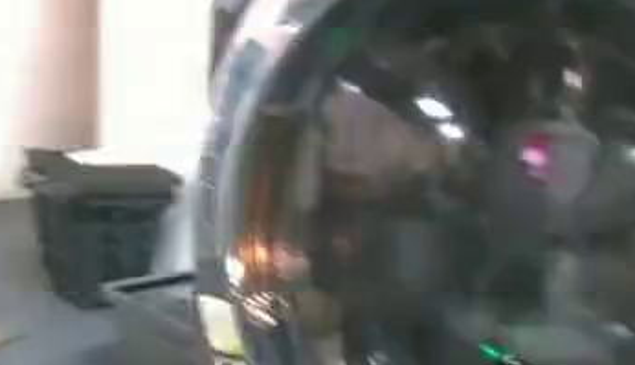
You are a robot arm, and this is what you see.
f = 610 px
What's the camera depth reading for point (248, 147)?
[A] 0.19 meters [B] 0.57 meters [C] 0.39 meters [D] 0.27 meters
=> B
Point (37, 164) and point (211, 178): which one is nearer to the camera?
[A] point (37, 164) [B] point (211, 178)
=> B
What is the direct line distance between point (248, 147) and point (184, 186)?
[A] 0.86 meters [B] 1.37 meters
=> B
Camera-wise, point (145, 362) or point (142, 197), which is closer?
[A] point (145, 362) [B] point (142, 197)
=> A
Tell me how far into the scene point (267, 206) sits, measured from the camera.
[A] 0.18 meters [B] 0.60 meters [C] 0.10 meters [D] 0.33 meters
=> B
